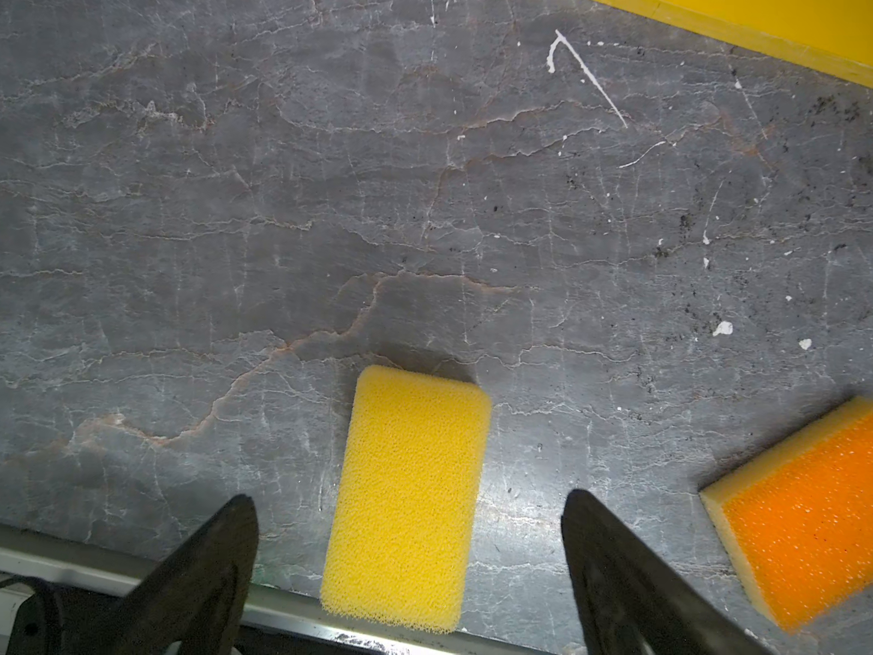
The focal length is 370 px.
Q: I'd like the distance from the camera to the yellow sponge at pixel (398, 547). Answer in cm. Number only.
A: 17.9
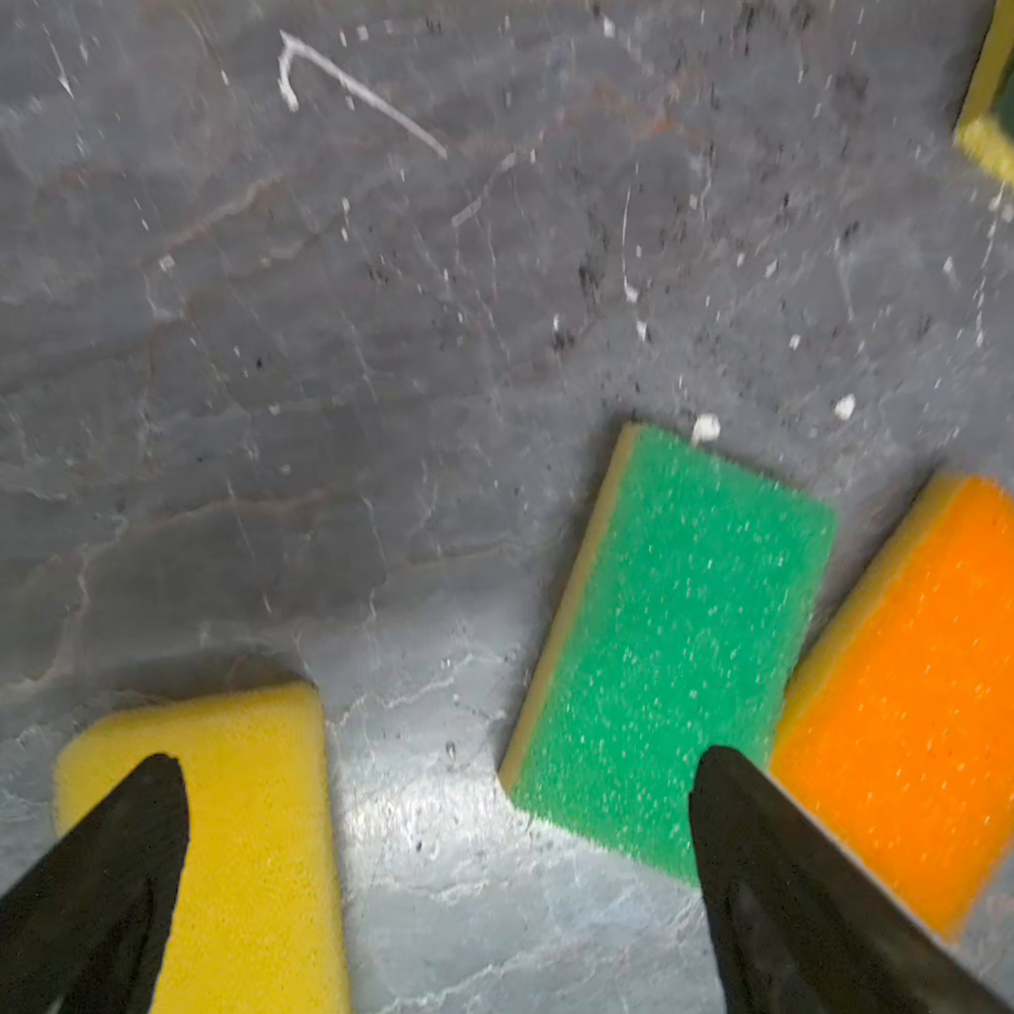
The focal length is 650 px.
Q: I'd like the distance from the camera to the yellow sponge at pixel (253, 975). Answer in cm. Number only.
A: 17.2
